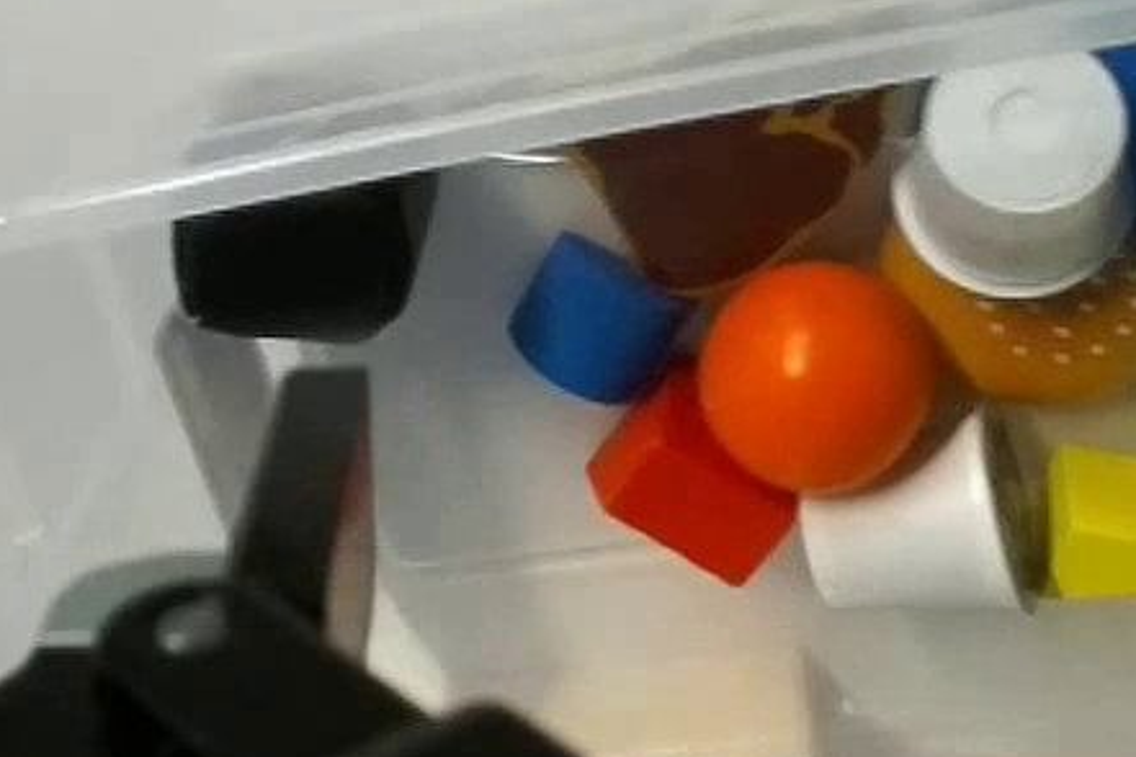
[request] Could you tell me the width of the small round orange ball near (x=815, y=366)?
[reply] 5.2 centimetres
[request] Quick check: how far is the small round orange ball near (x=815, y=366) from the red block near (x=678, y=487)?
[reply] 4.6 centimetres
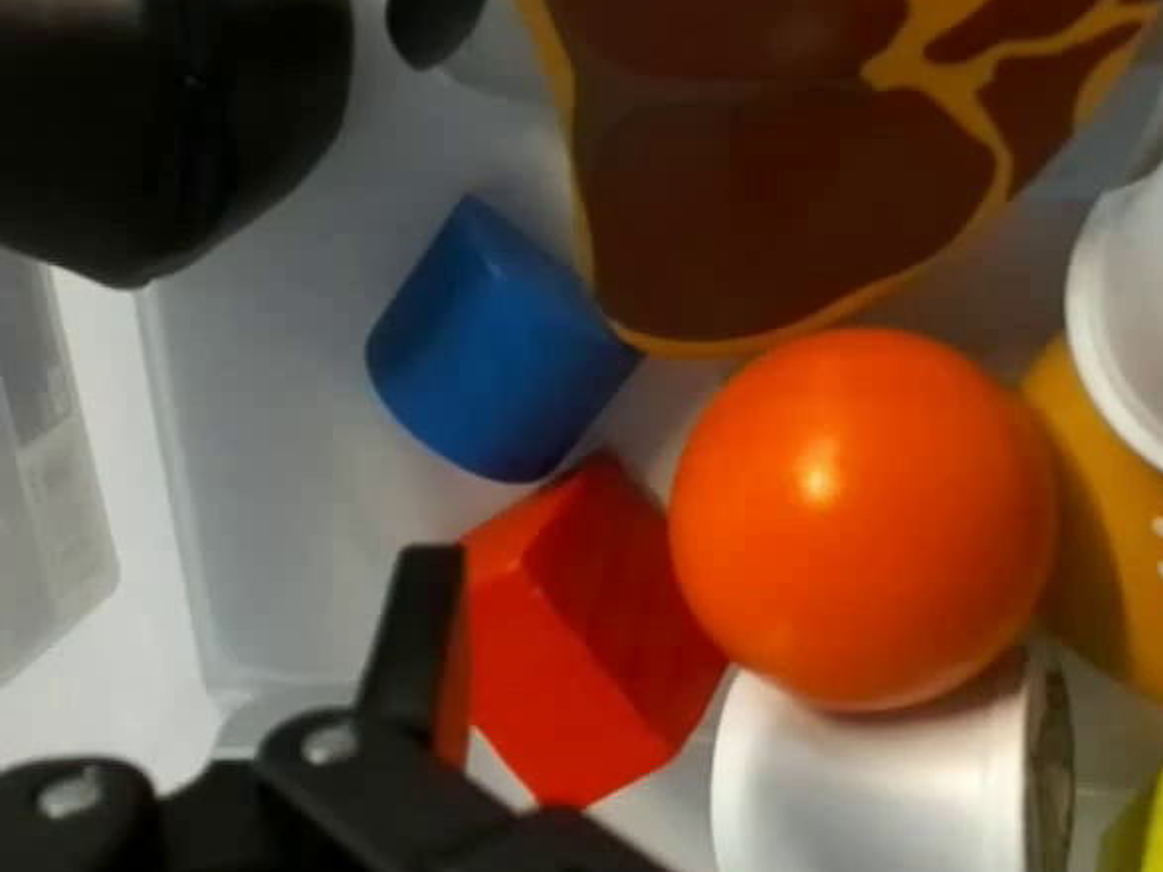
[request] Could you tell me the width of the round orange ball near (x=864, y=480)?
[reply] 4.8 centimetres
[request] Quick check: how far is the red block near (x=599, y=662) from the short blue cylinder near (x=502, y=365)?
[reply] 4.4 centimetres
